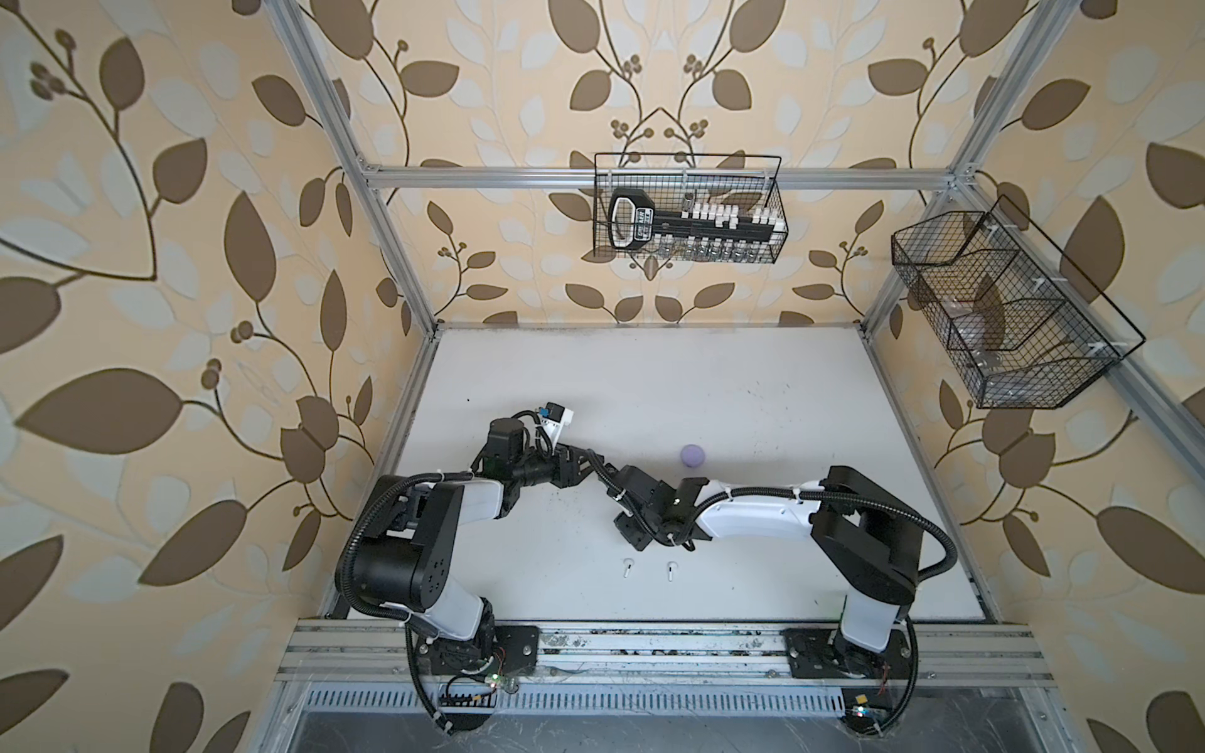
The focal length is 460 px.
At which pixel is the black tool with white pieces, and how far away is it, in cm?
(635, 220), 84.7 cm
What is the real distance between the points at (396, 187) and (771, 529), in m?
0.966
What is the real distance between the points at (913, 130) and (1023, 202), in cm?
23.1
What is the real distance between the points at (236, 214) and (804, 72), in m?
0.921
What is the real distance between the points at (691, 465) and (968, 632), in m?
0.536
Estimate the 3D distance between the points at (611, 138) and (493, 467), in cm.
64.9
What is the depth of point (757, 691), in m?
0.719
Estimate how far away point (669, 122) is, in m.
0.867
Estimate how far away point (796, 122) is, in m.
0.861
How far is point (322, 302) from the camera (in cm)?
84.4
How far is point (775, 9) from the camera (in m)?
0.735
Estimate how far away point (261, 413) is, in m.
0.707
